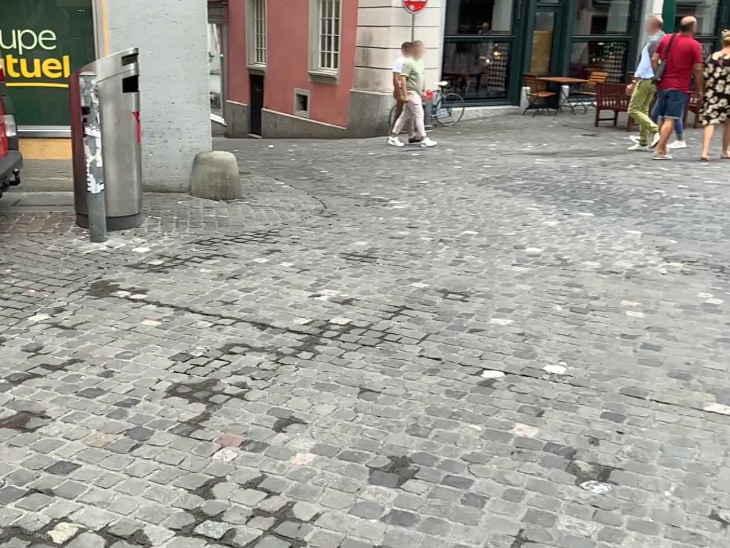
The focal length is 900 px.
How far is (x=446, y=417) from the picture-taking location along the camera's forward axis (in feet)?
11.4

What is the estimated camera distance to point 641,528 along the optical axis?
271 cm

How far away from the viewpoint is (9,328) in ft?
14.6

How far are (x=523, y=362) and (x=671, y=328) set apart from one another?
3.16ft

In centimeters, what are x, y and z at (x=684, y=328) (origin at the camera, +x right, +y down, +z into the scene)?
(158, 27, 459)

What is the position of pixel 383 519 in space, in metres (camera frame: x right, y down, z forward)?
(0.05, 0.75, 2.73)

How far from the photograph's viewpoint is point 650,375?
13.0 feet

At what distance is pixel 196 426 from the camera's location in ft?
11.0

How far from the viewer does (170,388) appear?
371cm

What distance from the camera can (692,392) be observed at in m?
3.78

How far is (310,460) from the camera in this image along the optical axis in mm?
3103

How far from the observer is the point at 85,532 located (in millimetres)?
2599

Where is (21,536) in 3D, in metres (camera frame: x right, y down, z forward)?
(-1.01, 0.77, 2.56)
